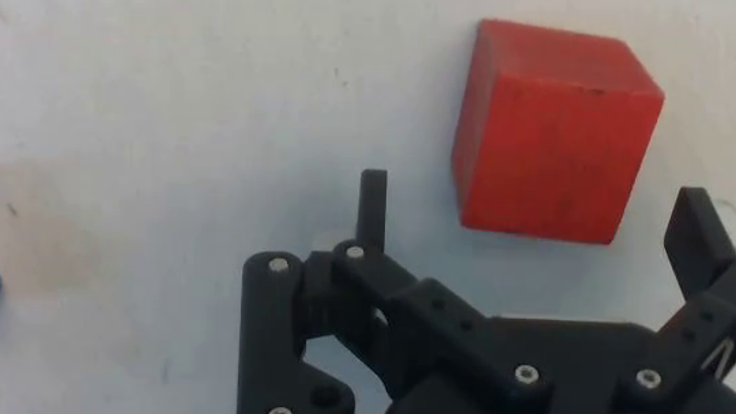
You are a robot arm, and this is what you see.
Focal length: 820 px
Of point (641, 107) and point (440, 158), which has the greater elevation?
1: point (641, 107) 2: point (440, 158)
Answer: 1
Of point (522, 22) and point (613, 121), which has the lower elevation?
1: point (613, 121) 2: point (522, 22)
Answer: 2
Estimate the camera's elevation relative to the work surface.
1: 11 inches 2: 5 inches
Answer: 1
